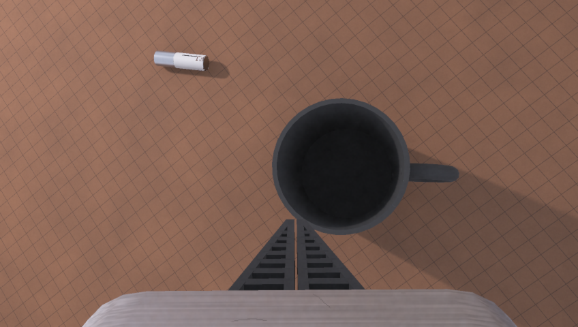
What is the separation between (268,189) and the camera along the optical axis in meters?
0.346

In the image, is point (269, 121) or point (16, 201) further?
point (16, 201)

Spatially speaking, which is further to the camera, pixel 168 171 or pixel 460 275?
pixel 168 171

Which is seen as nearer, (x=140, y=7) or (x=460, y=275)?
(x=460, y=275)

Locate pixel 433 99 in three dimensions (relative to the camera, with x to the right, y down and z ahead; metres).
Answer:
(0.122, -0.054, 0.325)

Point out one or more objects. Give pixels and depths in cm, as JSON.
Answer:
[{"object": "mug", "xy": [345, 166], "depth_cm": 33.0}, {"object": "battery", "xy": [181, 60], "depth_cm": 35.5}]

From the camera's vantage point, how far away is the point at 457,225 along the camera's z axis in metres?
0.314

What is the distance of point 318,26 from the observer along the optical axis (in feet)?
1.140

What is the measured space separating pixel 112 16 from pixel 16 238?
0.246 m

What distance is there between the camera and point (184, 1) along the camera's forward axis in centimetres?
37.4

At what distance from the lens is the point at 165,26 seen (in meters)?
0.376

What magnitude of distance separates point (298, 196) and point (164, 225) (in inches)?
5.90

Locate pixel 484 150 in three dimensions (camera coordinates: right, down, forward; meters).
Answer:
(0.160, -0.010, 0.314)

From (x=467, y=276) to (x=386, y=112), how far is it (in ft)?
0.493

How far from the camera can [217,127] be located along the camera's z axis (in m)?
0.359

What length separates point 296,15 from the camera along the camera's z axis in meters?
0.352

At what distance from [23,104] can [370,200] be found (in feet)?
1.199

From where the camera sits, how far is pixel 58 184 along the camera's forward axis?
38.6 centimetres
